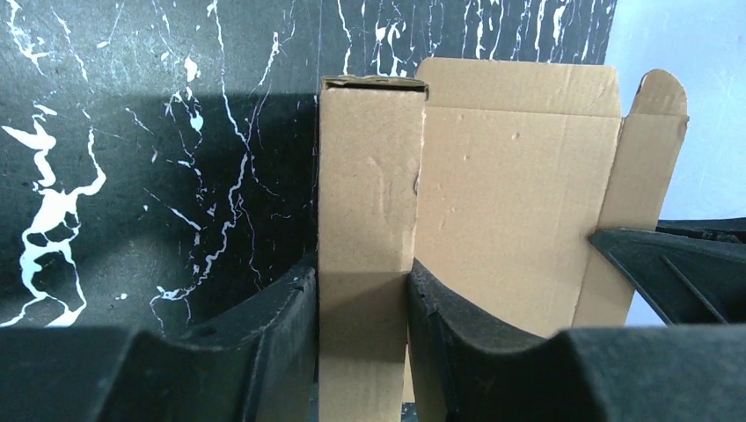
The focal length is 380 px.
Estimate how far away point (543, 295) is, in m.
0.25
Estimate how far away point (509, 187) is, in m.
0.23
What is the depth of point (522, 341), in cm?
3.9
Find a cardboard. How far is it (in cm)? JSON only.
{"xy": [371, 105], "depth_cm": 10.7}
